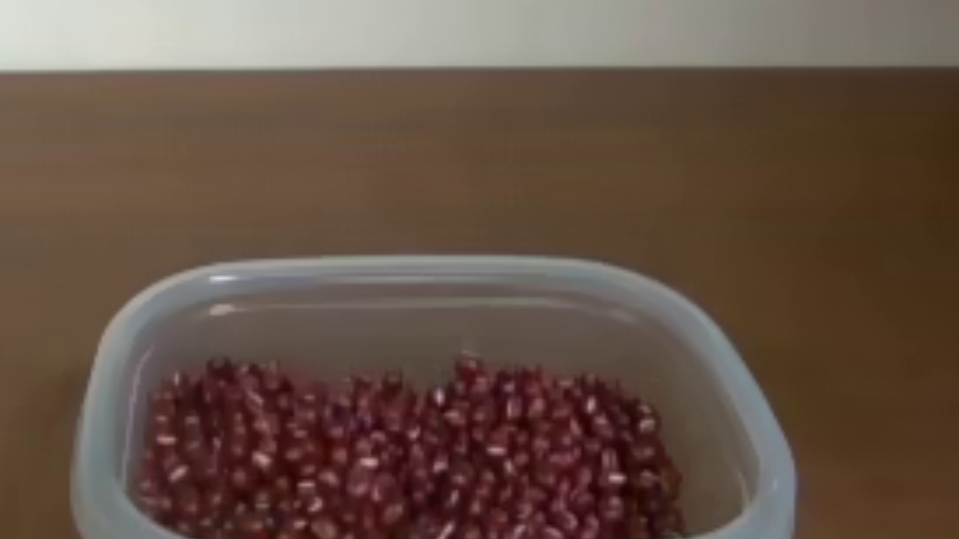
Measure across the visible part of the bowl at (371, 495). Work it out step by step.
Real span ≈ 15.3 cm
Endpoints: (75, 495), (792, 495)
Span in the image = 792 - 75 = 717 px
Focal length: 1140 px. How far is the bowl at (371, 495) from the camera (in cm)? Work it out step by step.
Distance = focal length · real span / span in the image = 1140 · 15.3 / 717 = 24.3 cm
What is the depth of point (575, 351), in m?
0.320
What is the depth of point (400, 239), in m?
0.475
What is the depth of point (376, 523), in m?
0.279
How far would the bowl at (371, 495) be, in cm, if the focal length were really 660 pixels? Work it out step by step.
Distance = focal length · real span / span in the image = 660 · 15.3 / 717 = 14.1 cm
